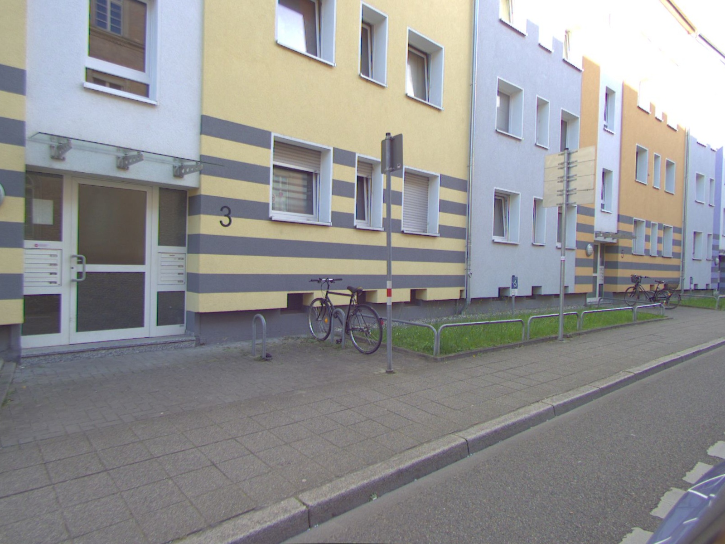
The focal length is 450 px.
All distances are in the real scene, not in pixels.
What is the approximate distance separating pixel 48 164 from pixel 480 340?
6549 millimetres

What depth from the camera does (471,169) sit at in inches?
432

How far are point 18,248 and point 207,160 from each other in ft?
8.47

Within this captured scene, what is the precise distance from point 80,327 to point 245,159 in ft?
10.7

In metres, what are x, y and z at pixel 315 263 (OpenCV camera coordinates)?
(-0.83, -0.14, 7.91)

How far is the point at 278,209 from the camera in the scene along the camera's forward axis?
304 inches

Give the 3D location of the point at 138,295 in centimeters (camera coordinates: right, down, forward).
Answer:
(-319, 32, 626)

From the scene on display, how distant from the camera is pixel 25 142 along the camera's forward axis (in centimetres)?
491

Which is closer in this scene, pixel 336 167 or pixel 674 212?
pixel 336 167

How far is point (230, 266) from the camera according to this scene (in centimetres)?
678

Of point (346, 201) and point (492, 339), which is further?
point (346, 201)

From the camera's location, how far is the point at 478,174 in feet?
37.1

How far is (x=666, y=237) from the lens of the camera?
68.5 feet

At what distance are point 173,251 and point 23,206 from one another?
1984mm

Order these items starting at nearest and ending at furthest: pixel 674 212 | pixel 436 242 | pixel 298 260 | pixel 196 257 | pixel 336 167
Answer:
pixel 196 257 < pixel 298 260 < pixel 336 167 < pixel 436 242 < pixel 674 212

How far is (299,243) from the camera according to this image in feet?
24.9

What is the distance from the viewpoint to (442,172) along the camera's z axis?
33.8 ft

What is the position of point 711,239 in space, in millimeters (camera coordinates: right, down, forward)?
(17746, -1620, 23827)

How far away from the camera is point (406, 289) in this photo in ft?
31.5

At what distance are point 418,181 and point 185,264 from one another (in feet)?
18.3

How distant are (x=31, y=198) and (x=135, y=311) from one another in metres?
1.86

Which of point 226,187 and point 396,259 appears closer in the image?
point 226,187

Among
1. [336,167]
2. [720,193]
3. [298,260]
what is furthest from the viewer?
[720,193]
